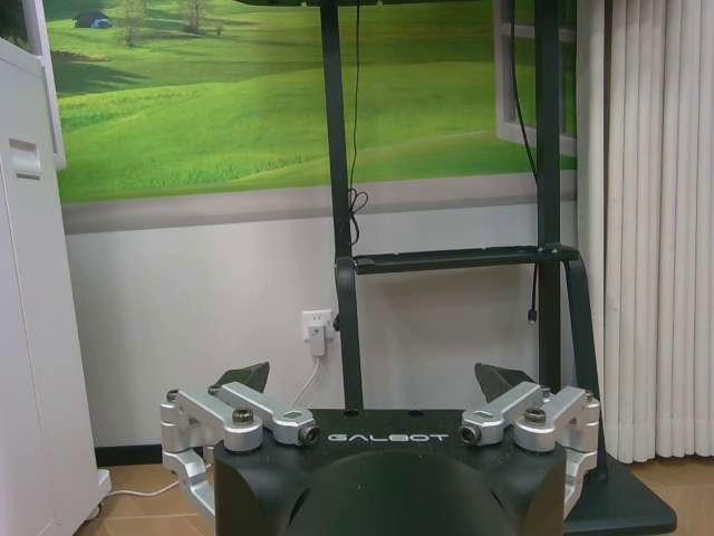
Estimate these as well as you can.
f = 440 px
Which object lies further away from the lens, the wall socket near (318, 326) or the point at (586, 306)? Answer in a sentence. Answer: Of the wall socket near (318, 326) and the point at (586, 306), the one farther from the camera is the wall socket near (318, 326).
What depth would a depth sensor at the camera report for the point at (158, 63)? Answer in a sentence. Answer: By my estimate, the point at (158, 63) is 1141mm from the camera.
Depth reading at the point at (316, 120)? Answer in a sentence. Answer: The scene depth at the point at (316, 120) is 1161mm.
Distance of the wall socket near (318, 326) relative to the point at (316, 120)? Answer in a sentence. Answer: Going straight from the point at (316, 120) to the wall socket near (318, 326) covers 557mm.
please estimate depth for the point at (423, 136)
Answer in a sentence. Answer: The image puts the point at (423, 136) at a depth of 1168mm.
